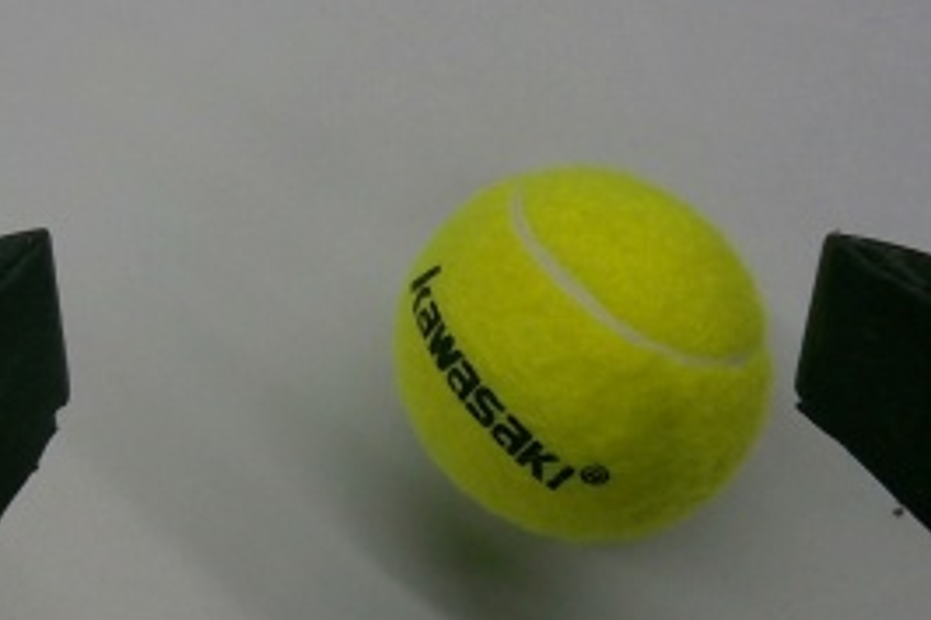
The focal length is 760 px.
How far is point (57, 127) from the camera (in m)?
0.218
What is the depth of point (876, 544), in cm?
15.4
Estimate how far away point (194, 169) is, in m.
0.208
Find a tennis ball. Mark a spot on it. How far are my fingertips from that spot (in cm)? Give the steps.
Where the fingertips would meet: at (426, 254), depth ≈ 11.2 cm
Tennis ball: at (582, 355), depth ≈ 11.4 cm
Forward = object depth - fingertip depth = 11.4 - 11.2 = 0.2 cm
Right of the fingertips ≈ 2.4 cm
Down from the fingertips ≈ 1.5 cm
Distance = √(forward² + right² + down²) = √(0.2² + 2.4² + 1.5²) = 2.8 cm
